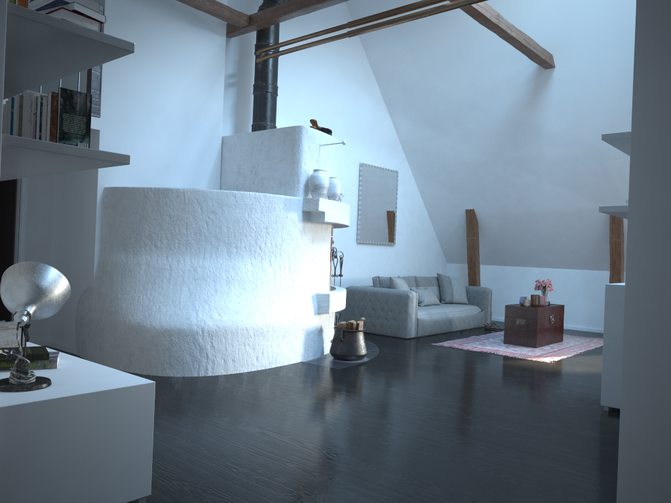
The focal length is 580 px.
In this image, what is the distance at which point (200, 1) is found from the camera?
5833mm

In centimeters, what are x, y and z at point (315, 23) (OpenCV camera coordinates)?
(-27, -306, 780)

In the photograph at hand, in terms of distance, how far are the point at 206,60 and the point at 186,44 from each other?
274 mm

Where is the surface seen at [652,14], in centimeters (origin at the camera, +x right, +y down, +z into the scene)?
(121, -90, 222)

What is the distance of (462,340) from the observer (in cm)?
747

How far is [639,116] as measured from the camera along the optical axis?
7.45 ft

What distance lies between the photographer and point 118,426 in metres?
2.29

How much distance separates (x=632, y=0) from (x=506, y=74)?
5.60 feet

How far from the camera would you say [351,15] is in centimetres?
835

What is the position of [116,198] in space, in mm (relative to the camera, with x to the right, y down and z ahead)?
(-2013, -484, 5336)

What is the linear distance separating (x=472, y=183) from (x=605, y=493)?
22.6 ft

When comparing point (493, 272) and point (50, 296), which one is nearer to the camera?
point (50, 296)

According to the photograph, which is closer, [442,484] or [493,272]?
[442,484]

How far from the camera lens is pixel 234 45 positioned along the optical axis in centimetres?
676

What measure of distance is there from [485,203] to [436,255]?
4.88ft

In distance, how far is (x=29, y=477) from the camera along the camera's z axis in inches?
80.3

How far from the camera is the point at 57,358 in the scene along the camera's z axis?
2.63 meters

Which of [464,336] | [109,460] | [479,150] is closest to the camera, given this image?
[109,460]

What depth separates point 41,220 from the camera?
19.2 ft

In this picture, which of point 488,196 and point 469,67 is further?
point 488,196

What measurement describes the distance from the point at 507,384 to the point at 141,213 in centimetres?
355

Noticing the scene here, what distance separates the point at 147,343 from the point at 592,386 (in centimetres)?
381

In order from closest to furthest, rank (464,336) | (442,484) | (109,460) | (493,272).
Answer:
(109,460), (442,484), (464,336), (493,272)
